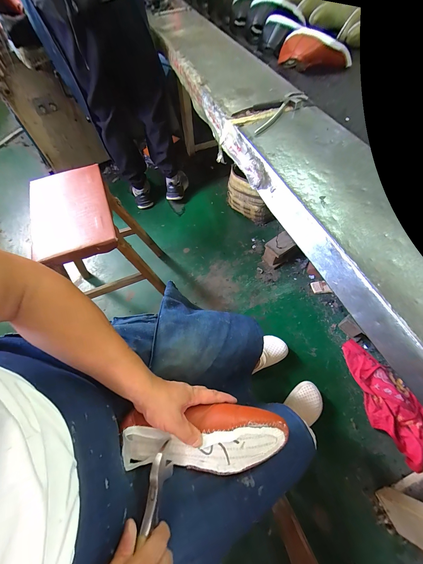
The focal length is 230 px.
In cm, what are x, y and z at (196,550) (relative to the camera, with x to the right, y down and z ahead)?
(-2.0, 36.0, 30.4)

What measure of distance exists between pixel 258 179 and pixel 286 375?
774mm

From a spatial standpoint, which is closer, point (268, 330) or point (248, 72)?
point (248, 72)

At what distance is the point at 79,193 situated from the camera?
70.9 centimetres

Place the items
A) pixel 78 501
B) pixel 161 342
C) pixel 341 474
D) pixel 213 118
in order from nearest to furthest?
pixel 78 501, pixel 161 342, pixel 213 118, pixel 341 474

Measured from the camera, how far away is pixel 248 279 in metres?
1.141

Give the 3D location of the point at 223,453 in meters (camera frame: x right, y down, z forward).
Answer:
(0.018, 0.256, 0.337)

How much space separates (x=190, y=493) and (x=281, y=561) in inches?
26.76

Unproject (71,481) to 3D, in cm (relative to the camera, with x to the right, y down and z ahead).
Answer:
(-13.8, 19.6, 22.3)

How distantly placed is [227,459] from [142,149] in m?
1.669

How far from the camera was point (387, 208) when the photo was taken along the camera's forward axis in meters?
0.387

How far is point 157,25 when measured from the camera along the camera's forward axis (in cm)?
93.9

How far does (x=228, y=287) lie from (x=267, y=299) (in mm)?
197

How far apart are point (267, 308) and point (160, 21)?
4.364 ft

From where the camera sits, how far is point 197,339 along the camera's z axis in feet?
1.436

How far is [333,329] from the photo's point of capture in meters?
1.003

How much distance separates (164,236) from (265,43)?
0.914m

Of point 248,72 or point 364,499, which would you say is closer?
point 248,72

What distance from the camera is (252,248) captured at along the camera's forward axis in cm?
123.2

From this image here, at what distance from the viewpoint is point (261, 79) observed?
2.069 ft

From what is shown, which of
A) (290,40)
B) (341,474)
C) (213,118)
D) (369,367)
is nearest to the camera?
(213,118)

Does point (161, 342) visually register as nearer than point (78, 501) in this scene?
No

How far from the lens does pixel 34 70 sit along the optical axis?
0.891 metres
